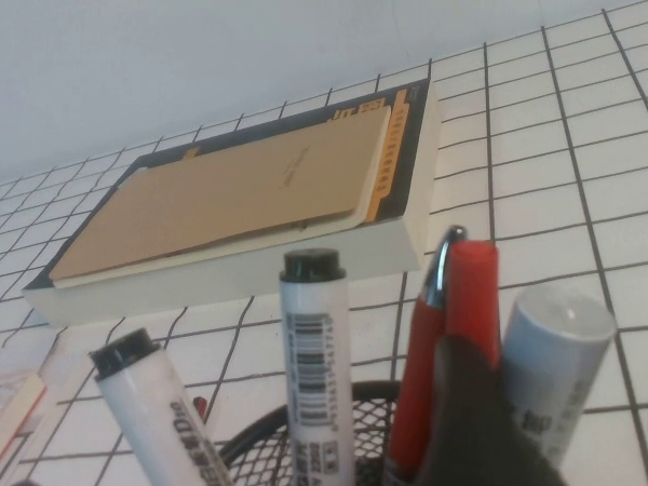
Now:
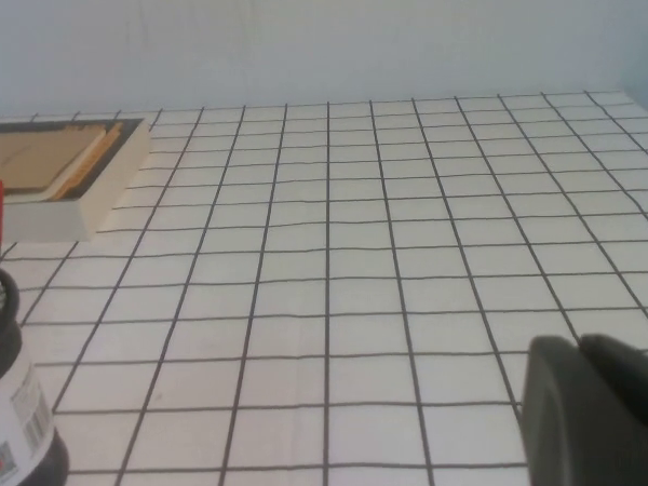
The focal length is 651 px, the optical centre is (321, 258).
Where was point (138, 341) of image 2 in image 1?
[588, 454]
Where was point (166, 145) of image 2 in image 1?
[460, 106]
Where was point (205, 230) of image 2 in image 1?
[590, 227]
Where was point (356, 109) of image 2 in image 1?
out of view
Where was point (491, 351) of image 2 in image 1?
out of view
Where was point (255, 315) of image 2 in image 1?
out of view
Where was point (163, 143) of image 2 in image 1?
[454, 104]
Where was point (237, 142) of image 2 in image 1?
[558, 79]
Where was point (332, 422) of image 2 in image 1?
out of view
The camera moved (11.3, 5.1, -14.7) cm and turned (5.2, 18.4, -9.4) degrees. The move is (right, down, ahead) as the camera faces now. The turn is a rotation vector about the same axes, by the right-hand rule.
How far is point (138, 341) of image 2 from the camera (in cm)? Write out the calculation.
Match in image 1: (588, 454)
Lens distortion: small
Without the rotation = (588, 454) rotated by (-5.2, -18.4, 9.4) degrees = (333, 528)
Disparity in x = 333 - 138 = 195 px
Pixels from centre = 333 - 321 = 12 px
Depth = (focal length · move right - pixels from centre · move ahead) / disparity = (651 · 11.3 - 12 · (-14.7)) / 195 = (7356.3 - (-176.4)) / 195 = 7532.7 / 195 = 38.6 cm
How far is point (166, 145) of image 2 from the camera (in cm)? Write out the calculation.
Match in image 1: (460, 106)
Lens distortion: small
Without the rotation = (460, 106) rotated by (-5.2, -18.4, 9.4) degrees = (266, 177)
Disparity in x = 266 - 166 = 100 px
Pixels from centre = 266 - 321 = -55 px
Depth = (focal length · move right - pixels from centre · move ahead) / disparity = (651 · 11.3 - (-55) · (-14.7)) / 100 = (7356.3 - 808.5) / 100 = 6547.8 / 100 = 65.5 cm
